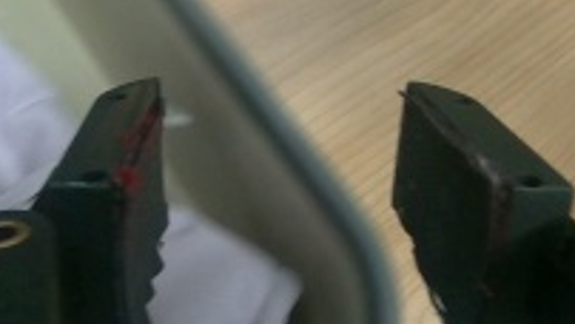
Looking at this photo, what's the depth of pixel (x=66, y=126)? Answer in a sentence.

Relative to the camera, pixel (x=66, y=126) sits at a depth of 17.1 centimeters.

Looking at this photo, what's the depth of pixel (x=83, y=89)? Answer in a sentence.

Relative to the camera, pixel (x=83, y=89) sits at a depth of 23.7 centimeters.

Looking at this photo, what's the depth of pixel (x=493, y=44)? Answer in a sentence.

Relative to the camera, pixel (x=493, y=44) sits at a depth of 30.3 centimeters.

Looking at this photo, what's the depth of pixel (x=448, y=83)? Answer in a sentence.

Relative to the camera, pixel (x=448, y=83) sits at a depth of 28.7 centimeters.

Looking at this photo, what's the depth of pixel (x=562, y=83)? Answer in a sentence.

Relative to the camera, pixel (x=562, y=83) sits at a depth of 30.3 centimeters.

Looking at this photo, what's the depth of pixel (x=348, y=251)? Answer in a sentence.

Relative to the camera, pixel (x=348, y=251) sits at a depth of 15.4 centimeters.

